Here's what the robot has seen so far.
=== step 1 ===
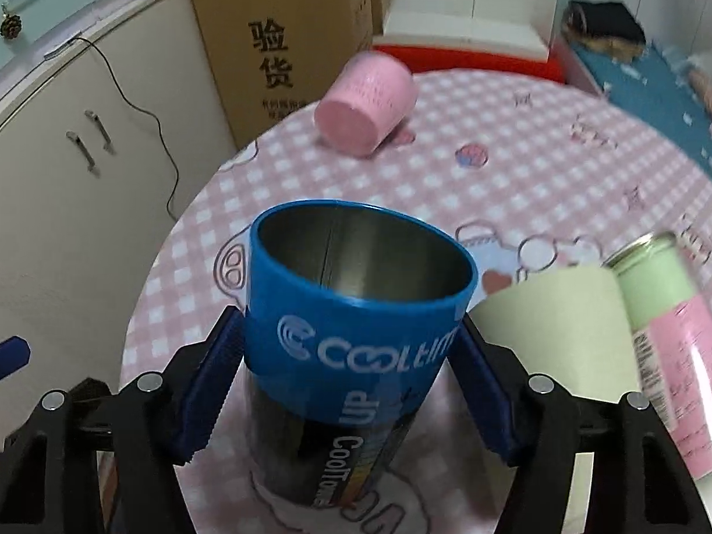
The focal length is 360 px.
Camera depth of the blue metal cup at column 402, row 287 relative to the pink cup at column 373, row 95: closer.
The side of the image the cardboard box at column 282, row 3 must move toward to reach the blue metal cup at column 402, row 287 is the right.
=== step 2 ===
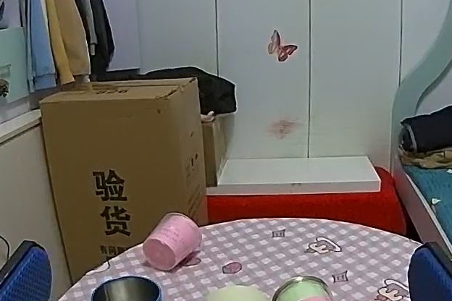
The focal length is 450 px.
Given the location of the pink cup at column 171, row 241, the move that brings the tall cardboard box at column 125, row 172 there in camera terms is 22.4cm right, 1.5cm down and 70.1cm back.
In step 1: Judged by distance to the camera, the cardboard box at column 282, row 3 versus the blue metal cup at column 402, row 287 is farther.
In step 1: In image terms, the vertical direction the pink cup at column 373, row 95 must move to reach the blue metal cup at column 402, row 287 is down.
